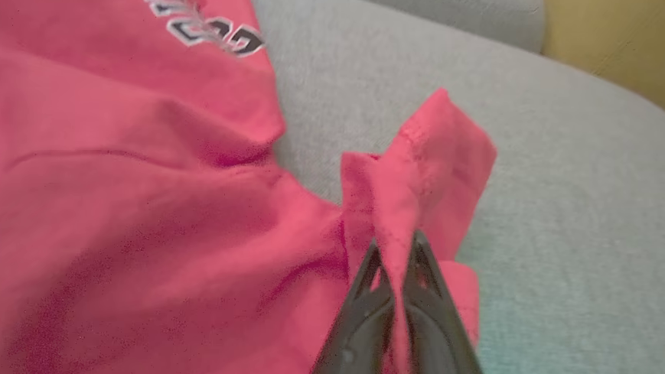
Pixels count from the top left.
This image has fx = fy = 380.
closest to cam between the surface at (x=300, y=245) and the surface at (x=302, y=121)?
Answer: I'd say the surface at (x=300, y=245).
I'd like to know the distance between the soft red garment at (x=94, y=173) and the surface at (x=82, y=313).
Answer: My estimate is 1.1 inches.
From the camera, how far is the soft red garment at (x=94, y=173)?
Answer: It's about 3.4 inches away.
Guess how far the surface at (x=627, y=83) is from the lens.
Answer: It's roughly 14.6 inches from the lens.
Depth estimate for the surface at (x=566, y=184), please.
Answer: It's 7.1 inches away.
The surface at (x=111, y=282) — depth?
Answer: 3.4 inches from the camera.
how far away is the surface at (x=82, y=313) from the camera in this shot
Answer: The depth is 3.3 inches.
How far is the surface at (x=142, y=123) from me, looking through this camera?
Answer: 3.9 inches or so.
